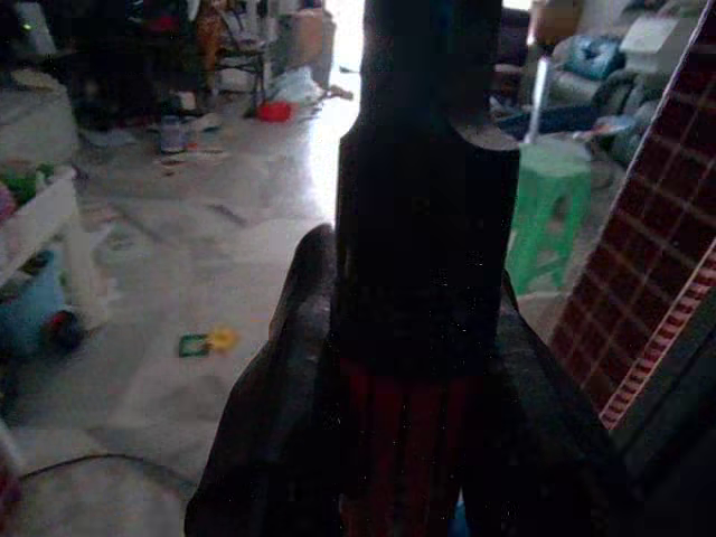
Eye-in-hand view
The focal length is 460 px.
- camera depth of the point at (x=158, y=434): 879mm
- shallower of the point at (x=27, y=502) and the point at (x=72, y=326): The point at (x=27, y=502)
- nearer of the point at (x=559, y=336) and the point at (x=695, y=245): The point at (x=695, y=245)
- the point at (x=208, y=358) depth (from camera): 1042mm
